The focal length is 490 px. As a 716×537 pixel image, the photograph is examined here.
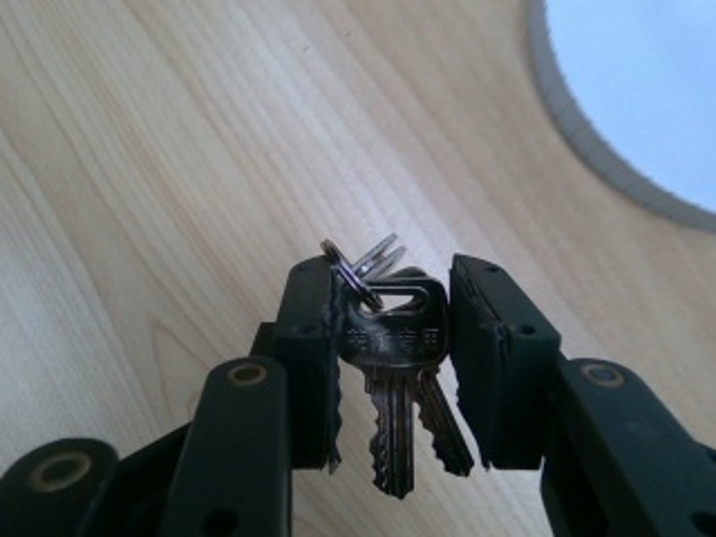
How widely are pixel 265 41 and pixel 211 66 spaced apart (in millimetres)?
24

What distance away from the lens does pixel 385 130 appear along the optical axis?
7.54 inches

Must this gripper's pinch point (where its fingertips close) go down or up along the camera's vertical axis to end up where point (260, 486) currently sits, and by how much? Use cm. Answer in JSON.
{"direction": "down", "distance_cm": 1.6}

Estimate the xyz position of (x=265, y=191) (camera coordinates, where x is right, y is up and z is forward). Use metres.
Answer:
(-0.035, 0.029, 0.184)

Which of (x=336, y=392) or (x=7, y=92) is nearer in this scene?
(x=336, y=392)

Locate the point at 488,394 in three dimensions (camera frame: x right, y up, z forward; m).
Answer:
(0.021, -0.020, 0.077)

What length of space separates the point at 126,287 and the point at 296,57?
11.1 cm

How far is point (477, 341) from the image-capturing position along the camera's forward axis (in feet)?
0.270

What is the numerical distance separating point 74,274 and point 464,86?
0.166 meters

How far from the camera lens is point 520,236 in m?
0.188

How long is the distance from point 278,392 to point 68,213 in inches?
6.00

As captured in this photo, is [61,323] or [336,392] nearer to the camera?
[336,392]

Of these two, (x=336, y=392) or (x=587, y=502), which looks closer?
(x=587, y=502)

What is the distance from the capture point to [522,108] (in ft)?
0.646

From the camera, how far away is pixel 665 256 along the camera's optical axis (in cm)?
19.1

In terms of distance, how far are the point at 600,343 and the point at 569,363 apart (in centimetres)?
12.6

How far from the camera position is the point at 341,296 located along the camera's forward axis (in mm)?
97

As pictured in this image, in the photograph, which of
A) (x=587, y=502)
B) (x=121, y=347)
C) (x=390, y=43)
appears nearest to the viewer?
(x=587, y=502)

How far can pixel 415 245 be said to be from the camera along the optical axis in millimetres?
185

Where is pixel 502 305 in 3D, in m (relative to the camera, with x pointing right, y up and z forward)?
(0.024, -0.006, 0.081)

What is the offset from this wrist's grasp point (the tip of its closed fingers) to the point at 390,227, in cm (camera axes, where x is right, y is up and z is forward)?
(0.5, 2.2, 7.3)

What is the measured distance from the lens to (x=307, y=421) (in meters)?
0.077

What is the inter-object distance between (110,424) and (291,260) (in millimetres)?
85

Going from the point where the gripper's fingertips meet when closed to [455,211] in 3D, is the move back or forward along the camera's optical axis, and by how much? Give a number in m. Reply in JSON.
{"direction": "forward", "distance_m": 0.076}

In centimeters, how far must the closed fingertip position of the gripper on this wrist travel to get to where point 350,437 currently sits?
8.1

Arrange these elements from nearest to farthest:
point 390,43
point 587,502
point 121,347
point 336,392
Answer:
1. point 587,502
2. point 336,392
3. point 121,347
4. point 390,43

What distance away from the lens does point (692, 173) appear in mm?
182
